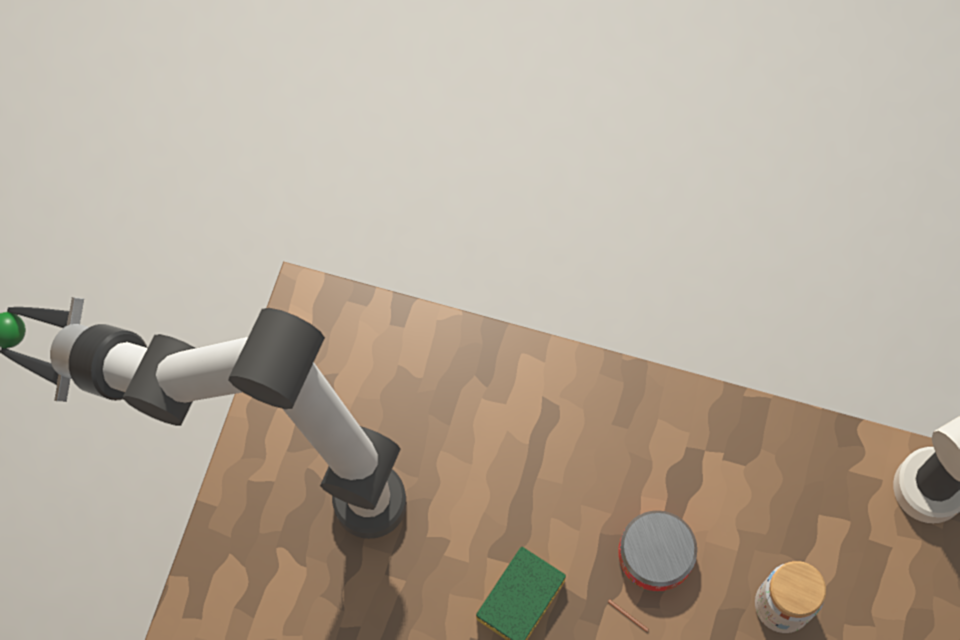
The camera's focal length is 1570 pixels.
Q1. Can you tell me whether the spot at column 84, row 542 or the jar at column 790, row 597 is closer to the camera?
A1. the jar at column 790, row 597

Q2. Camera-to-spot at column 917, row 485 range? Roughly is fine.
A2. about 6 feet

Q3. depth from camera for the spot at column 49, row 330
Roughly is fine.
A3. about 9 feet

